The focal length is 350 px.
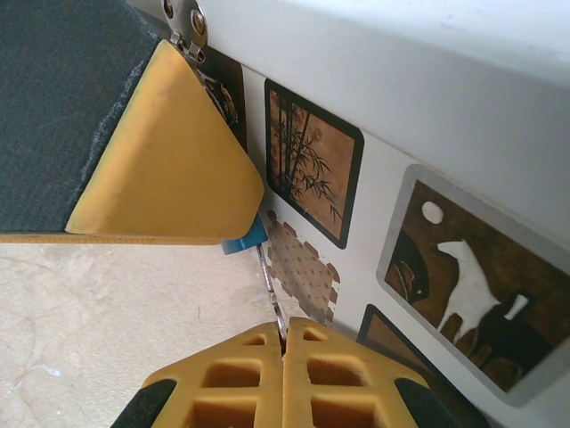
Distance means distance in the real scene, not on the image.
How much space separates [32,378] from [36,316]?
3.7 cm

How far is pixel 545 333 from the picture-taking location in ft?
0.140

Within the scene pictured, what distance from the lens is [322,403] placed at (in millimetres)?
60

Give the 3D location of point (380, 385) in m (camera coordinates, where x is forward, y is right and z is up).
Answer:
(0.062, 0.017, -0.031)

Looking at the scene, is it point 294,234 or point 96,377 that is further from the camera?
point 96,377

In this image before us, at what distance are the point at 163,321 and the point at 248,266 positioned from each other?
5.4cm

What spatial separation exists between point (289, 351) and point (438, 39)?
0.206 ft

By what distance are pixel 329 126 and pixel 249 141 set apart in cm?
3.5

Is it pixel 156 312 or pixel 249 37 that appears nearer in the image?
pixel 249 37

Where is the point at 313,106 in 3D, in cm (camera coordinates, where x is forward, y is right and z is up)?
(6.3, 0.6, 1.9)

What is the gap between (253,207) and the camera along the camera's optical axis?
0.088 m

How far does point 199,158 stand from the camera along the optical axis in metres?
0.070

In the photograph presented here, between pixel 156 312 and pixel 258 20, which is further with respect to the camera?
pixel 156 312

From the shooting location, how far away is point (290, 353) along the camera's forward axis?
7.3 cm

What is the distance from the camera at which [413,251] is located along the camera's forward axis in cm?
5.7

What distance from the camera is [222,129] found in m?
0.073

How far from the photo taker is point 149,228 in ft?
0.210

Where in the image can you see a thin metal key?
[270, 283]
